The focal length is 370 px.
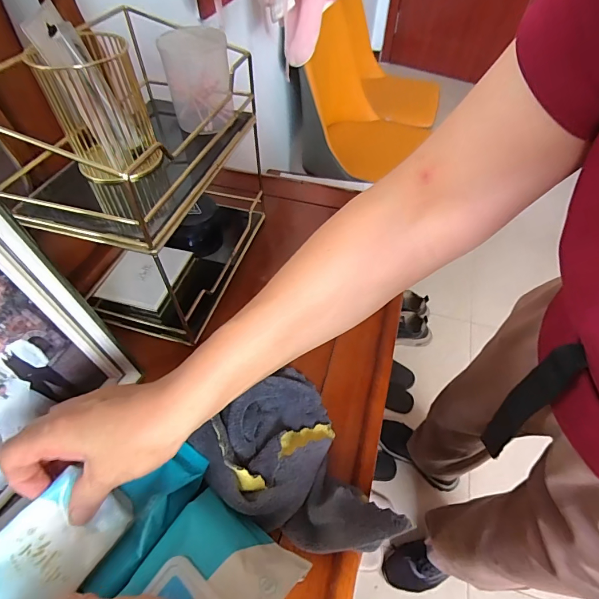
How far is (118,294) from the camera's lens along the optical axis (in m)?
0.45

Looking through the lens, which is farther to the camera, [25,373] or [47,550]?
[25,373]

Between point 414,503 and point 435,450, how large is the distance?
0.24m

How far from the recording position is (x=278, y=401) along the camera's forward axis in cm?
38.6

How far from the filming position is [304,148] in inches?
56.78

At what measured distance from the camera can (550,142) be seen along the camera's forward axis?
205 millimetres

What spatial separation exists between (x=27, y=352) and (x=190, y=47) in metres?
0.33

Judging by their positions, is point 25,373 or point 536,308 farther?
point 536,308

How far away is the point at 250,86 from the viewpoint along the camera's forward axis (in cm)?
43.3

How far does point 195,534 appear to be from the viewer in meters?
0.28

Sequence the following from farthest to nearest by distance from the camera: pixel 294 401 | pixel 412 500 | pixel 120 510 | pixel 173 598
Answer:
pixel 412 500 → pixel 294 401 → pixel 120 510 → pixel 173 598

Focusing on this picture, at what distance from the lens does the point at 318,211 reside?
608 mm

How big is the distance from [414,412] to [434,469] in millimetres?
241

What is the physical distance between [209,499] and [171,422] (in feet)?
0.32

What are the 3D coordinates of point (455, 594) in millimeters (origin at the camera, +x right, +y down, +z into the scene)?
(438, 827, 1047)

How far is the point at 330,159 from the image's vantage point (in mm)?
1480

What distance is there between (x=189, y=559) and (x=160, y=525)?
39 mm

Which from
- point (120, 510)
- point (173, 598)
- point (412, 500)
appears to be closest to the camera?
point (173, 598)

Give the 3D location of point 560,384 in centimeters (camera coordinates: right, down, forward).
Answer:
(25.2, 8.2, 36.1)

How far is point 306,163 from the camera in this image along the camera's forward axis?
1482 mm

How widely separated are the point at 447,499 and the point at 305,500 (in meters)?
1.00

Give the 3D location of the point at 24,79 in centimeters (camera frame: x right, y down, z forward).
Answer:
(-25.2, -20.1, 34.2)

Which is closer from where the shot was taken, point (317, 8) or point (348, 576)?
point (348, 576)
